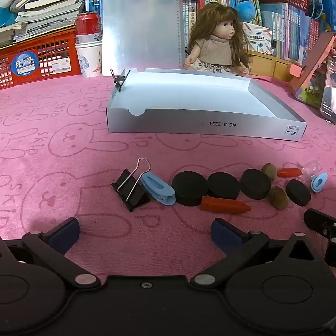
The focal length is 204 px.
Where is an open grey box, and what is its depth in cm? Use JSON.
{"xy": [205, 123], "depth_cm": 24.4}
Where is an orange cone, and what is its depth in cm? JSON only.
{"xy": [225, 204], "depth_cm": 16.0}
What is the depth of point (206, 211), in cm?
16.7
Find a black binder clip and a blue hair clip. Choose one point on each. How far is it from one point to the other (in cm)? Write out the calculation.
Black binder clip: at (133, 192), depth ~ 17.2 cm
Blue hair clip: at (158, 188), depth ~ 17.2 cm
Difference in the image plane ~ 2.2 cm
Depth difference = 17.2 - 17.2 = 0.0 cm
Distance = sqrt(difference in the image plane**2 + depth difference**2) = sqrt(2.2**2 + 0.0**2) = 2.2 cm
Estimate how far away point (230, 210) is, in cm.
16.0
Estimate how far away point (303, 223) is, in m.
0.150
